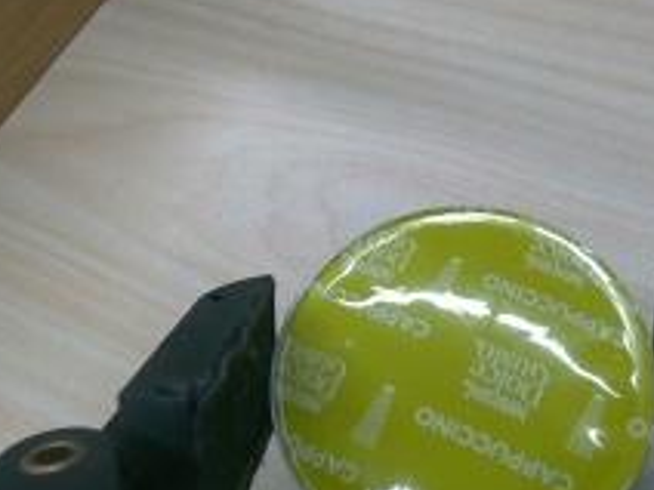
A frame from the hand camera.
The spot at pixel column 251, row 389 appears at a camera distance of 3.3 inches.
The spot at pixel column 427, row 432 appears at a camera distance of 2.9 inches.
The yellow-green capsule at column 464, row 389 appears at a camera distance of 3.0 inches.
The spot at pixel column 84, row 47 appears at a camera distance of 7.6 inches.
The spot at pixel column 235, row 16 appears at a camera distance of 7.3 inches.
The spot at pixel column 424, row 328 appears at a camera distance of 3.1 inches.
